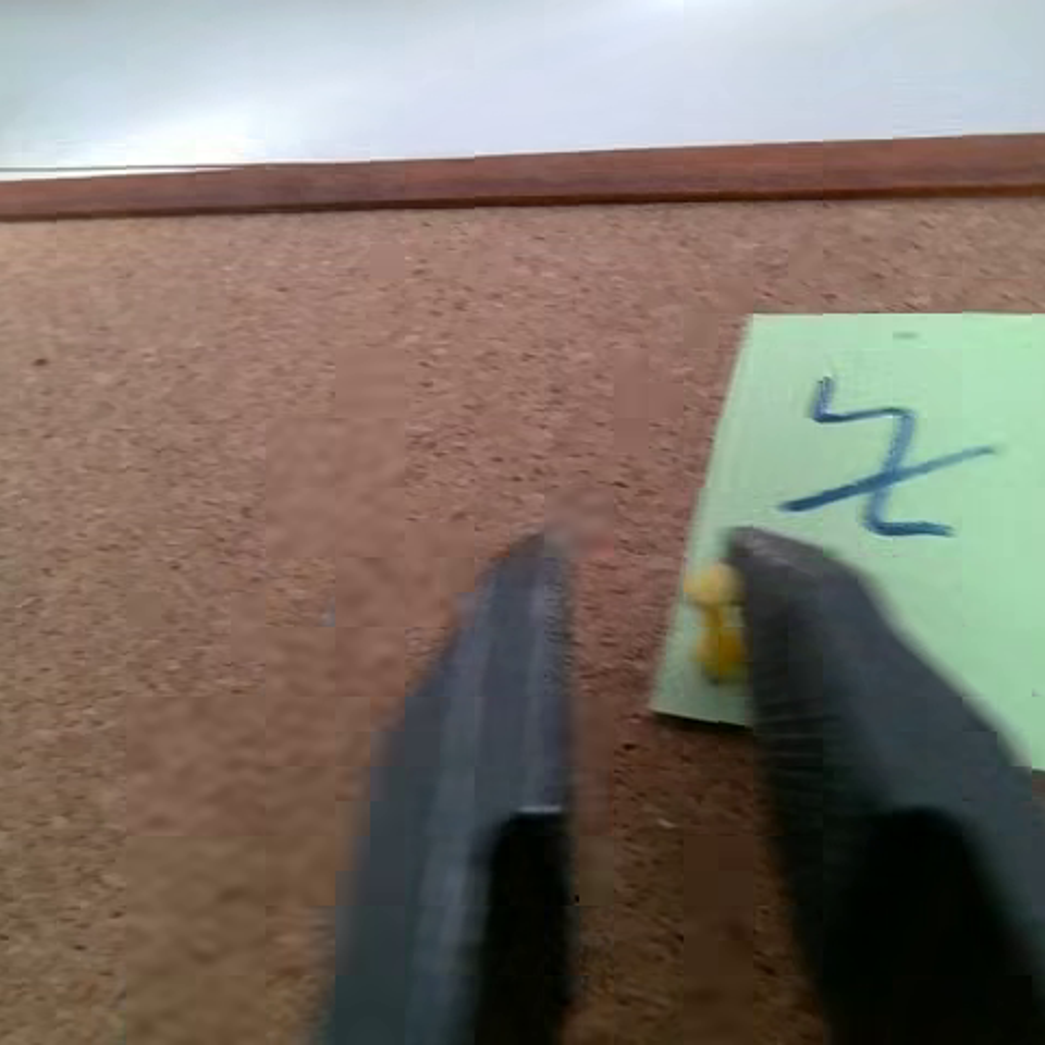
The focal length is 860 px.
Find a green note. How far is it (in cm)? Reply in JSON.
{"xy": [982, 543], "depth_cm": 11.1}
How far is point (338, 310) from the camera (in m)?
0.175
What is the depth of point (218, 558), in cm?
13.6
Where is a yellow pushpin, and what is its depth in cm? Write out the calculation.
Position in the image: (715, 588)
Edges: (710, 567), (718, 682)
Size in pixels = sqrt((718 - 710)^2 + (682 - 567)^2) = 115 px
Actual size ≈ 1.4 cm
Depth = focal length * actual size / size in pixels = 860 * 1.4 / 115 = 10.5 cm
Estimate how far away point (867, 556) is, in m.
0.113
